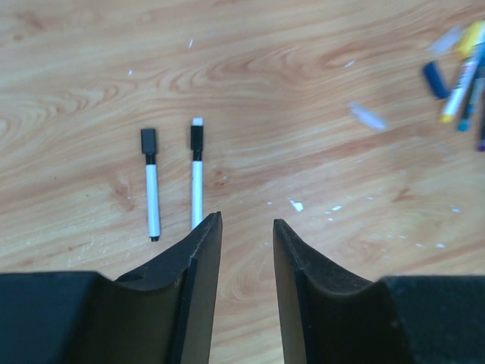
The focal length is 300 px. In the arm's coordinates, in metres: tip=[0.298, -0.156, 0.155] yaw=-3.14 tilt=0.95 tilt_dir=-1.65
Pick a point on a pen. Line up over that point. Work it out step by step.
Pen: pixel (148, 134)
Spot straight below the gripper: (230, 213)
Error right in the picture: about -0.078 m
Error up in the picture: about 0.070 m
Picture right, in the arm's axes = (cos(yaw), sin(yaw)) = (cos(-3.14), sin(-3.14)) = (-1.000, -0.002)
Picture up, in the arm's axes = (-sin(yaw), cos(yaw)) = (0.002, -1.000)
Move = error right * picture right + error up * picture up = -0.078 * (-1.000, -0.002) + 0.070 * (0.002, -1.000) = (0.078, -0.070) m
Target = tip + move = (0.298, -0.156) + (0.078, -0.070) = (0.376, -0.226) m
Distance to move = sqrt(0.078^2 + (-0.070)^2) = 0.105 m
Already lined up (within 0.02 m)? 0.105 >= 0.02, so no
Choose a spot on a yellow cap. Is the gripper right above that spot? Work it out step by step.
Yellow cap: pixel (468, 41)
Spot straight below the gripper: (230, 213)
Error right in the picture: about 0.253 m
Error up in the picture: about 0.192 m
Picture right, in the arm's axes = (cos(yaw), sin(yaw)) = (cos(-3.14), sin(-3.14)) = (-1.000, -0.002)
Picture up, in the arm's axes = (-sin(yaw), cos(yaw)) = (0.002, -1.000)
Move = error right * picture right + error up * picture up = 0.253 * (-1.000, -0.002) + 0.192 * (0.002, -1.000) = (-0.253, -0.193) m
Target = tip + move = (0.298, -0.156) + (-0.253, -0.193) = (0.045, -0.349) m
Distance to move = sqrt((-0.253)^2 + (-0.193)^2) = 0.318 m
Lined up (within 0.02 m)? 0.318 >= 0.02, so no
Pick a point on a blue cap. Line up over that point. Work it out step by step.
Blue cap: pixel (432, 73)
Spot straight below the gripper: (230, 213)
Error right in the picture: about 0.209 m
Error up in the picture: about 0.152 m
Picture right, in the arm's axes = (cos(yaw), sin(yaw)) = (cos(-3.14), sin(-3.14)) = (-1.000, -0.002)
Picture up, in the arm's axes = (-sin(yaw), cos(yaw)) = (0.002, -1.000)
Move = error right * picture right + error up * picture up = 0.209 * (-1.000, -0.002) + 0.152 * (0.002, -1.000) = (-0.209, -0.152) m
Target = tip + move = (0.298, -0.156) + (-0.209, -0.152) = (0.089, -0.308) m
Distance to move = sqrt((-0.209)^2 + (-0.152)^2) = 0.258 m
Already lined up (within 0.02 m)? 0.258 >= 0.02, so no
